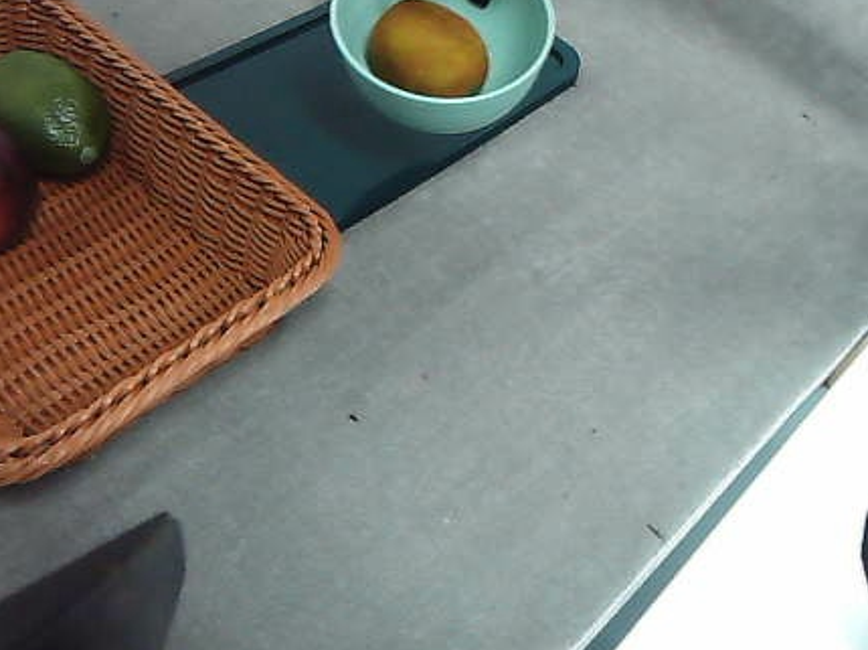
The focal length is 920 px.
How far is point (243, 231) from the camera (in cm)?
47.5
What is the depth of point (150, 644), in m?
0.11
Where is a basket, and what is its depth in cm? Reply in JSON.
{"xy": [47, 221], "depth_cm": 49.0}
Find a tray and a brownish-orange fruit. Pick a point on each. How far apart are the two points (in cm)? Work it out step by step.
Tray: pixel (300, 120), depth ≈ 57.4 cm
Brownish-orange fruit: pixel (427, 47), depth ≈ 54.8 cm
Difference in the image plane ≈ 9.1 cm
Depth difference = 57.4 − 54.8 = 2.6 cm
Distance = √(difference in the image plane² + depth difference²) = √(9.1² + 2.6²) = 9.5 cm
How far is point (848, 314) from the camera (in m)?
0.54
